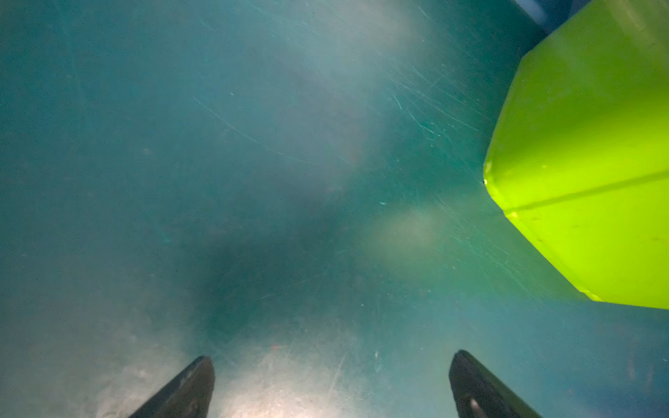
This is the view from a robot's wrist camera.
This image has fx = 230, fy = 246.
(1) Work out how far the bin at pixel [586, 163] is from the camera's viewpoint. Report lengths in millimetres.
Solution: 164
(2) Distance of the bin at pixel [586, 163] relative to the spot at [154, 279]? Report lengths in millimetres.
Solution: 284
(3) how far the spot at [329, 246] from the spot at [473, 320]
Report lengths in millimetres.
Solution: 144
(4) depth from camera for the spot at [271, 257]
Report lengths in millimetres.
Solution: 147
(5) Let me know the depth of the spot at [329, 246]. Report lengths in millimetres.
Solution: 162
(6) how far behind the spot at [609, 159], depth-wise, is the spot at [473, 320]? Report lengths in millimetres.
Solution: 46
